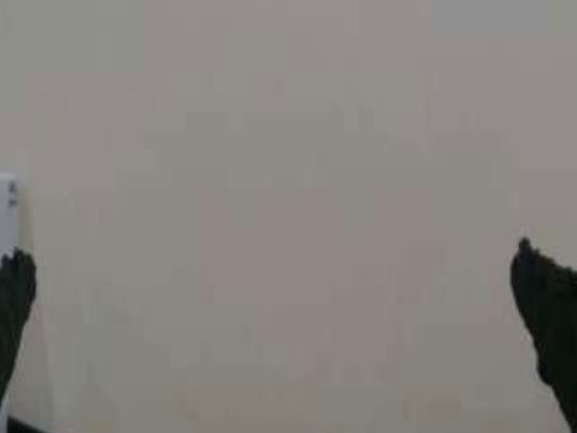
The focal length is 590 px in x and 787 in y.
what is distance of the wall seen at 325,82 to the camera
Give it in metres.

0.811

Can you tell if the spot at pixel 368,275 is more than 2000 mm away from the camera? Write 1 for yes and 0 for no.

0

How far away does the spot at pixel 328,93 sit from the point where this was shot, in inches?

32.0

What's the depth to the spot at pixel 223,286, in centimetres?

87.7

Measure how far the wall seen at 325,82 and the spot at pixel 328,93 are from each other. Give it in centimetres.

1.1

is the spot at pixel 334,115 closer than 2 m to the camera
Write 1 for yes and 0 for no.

1

